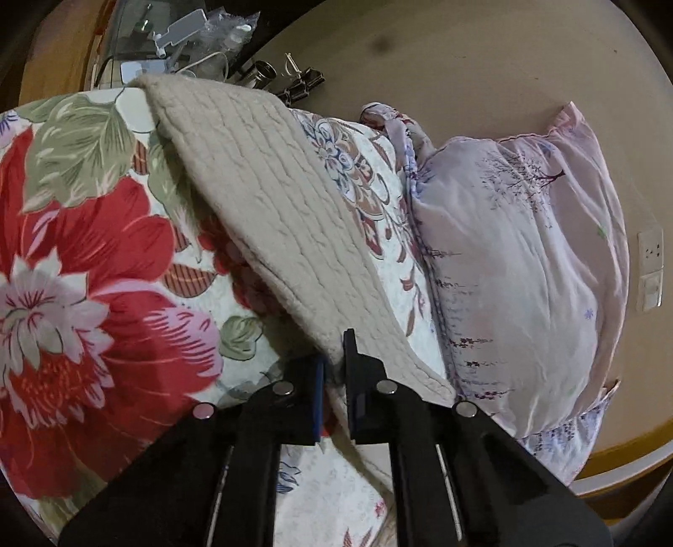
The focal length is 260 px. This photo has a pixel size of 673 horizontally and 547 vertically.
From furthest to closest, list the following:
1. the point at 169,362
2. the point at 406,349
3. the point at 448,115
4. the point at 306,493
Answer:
the point at 448,115, the point at 406,349, the point at 306,493, the point at 169,362

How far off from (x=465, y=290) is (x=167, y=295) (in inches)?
11.39

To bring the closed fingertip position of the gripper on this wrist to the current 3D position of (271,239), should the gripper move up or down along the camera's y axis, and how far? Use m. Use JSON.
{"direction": "up", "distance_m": 0.051}

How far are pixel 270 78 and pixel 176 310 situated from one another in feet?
1.69

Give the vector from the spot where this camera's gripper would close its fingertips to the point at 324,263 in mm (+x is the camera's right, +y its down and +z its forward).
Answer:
(-5, -41, 6)

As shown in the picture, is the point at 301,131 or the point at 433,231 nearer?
the point at 301,131

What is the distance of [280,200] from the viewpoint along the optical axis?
119 mm

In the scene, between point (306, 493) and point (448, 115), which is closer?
point (306, 493)

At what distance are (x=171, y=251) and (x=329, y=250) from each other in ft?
0.27

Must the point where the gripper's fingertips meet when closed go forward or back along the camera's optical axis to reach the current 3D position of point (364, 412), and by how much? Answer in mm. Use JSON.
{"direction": "back", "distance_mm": 56}

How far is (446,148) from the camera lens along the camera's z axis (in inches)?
11.36

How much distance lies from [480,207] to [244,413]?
11.38 inches

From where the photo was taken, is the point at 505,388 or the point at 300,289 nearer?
the point at 300,289

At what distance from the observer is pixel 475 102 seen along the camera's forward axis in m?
0.30

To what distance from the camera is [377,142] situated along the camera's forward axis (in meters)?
0.26

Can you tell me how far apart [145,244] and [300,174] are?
3.50 inches

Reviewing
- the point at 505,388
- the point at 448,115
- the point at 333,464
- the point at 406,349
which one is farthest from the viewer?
the point at 448,115

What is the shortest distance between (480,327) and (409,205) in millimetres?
173

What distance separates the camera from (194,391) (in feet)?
0.26

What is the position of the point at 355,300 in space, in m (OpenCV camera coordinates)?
(0.012, 0.015, 0.152)

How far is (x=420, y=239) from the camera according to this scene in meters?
0.30

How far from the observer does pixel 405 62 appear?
1.069ft

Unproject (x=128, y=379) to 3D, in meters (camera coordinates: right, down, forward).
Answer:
(-0.068, 0.034, 0.060)

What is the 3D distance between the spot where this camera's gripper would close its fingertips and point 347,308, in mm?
23

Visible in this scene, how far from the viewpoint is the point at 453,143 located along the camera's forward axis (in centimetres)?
28.6

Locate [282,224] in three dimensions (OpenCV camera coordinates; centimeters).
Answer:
(-2.4, -2.4, 11.8)

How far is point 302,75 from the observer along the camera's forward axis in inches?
16.22
